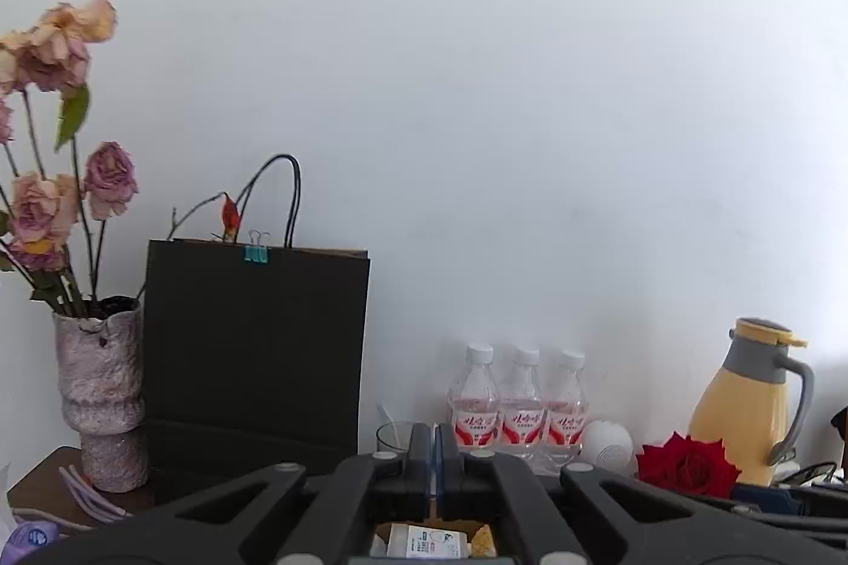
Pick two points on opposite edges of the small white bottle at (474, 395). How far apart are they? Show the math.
Physical size ≈ 6.2 cm
Edges: (448, 395), (498, 395)
Size in the image = 498 - 448 = 50 px
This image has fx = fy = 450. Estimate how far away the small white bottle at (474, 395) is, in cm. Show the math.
Distance = focal length * physical size / size in the image = 450 * 6.2 / 50 = 55.8 cm
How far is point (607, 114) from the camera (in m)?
0.535
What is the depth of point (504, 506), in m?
0.083
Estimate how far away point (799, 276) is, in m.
0.632
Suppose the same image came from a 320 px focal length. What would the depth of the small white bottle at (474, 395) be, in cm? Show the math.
Distance = focal length * physical size / size in the image = 320 * 6.2 / 50 = 39.7 cm
